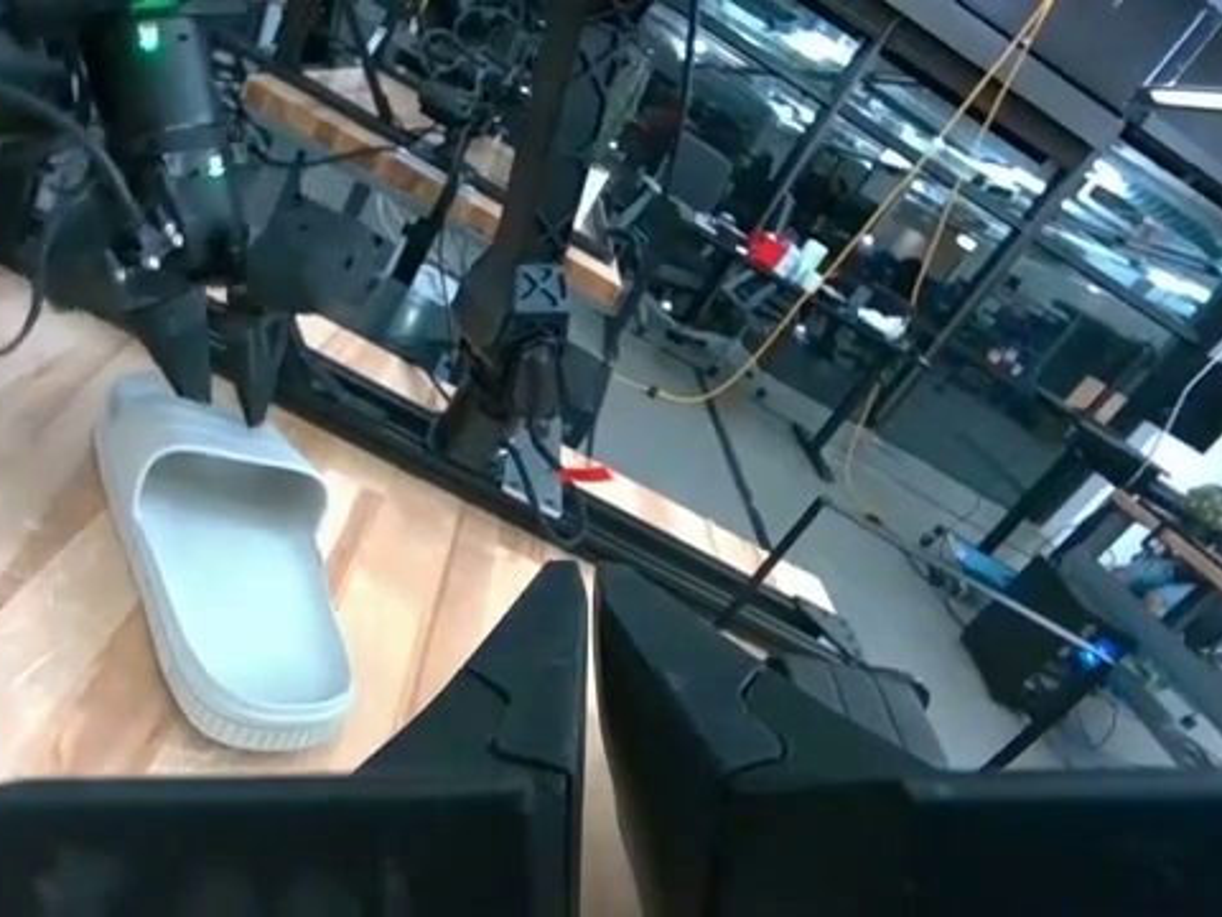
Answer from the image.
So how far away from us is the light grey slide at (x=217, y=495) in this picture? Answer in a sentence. From where the picture was taken, the light grey slide at (x=217, y=495) is about 420 millimeters away.
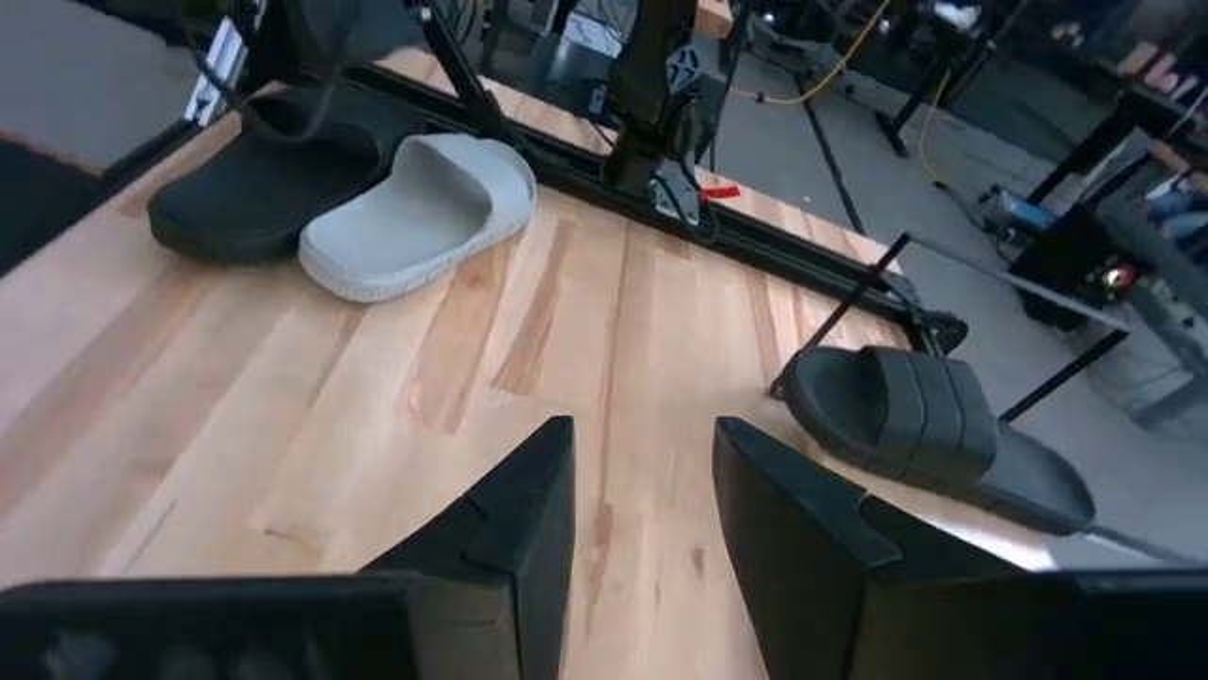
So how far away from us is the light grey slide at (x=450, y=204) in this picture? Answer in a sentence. From where the picture was taken, the light grey slide at (x=450, y=204) is about 501 millimeters away.
